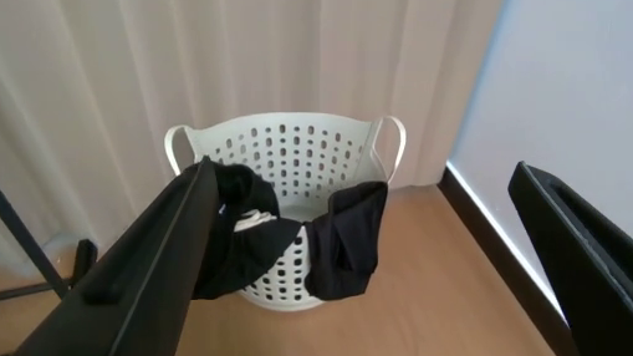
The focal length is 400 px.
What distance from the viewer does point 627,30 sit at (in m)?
0.651

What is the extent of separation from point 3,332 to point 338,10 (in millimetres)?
990

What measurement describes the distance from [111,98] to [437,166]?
87.1 centimetres

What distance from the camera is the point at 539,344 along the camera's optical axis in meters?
0.902

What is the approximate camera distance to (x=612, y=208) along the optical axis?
0.719 metres

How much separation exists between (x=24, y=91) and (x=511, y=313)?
3.758 ft

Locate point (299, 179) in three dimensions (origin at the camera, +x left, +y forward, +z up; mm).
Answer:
(45, 1096, -6)

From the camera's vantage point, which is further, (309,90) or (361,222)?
(309,90)

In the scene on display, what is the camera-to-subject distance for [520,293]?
3.218 feet

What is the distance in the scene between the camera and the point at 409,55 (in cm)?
92.9

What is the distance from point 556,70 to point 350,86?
1.429 ft

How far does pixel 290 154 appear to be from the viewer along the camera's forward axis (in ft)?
3.445

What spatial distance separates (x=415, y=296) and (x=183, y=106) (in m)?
0.710

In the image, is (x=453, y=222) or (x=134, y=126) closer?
(x=134, y=126)

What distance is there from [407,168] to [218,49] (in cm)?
63.9

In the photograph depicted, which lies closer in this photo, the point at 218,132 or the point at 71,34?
the point at 71,34

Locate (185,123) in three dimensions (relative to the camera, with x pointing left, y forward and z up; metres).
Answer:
(0.295, 0.935, 0.122)

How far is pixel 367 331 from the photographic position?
91.1cm

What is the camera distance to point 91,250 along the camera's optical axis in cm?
103.2

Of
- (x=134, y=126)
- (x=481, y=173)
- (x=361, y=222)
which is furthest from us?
(x=481, y=173)

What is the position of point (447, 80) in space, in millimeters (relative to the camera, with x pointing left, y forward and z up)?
(-328, 1006, 244)

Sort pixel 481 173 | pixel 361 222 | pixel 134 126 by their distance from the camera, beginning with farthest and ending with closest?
pixel 481 173 > pixel 134 126 > pixel 361 222

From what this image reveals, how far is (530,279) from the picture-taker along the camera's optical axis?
3.107 ft
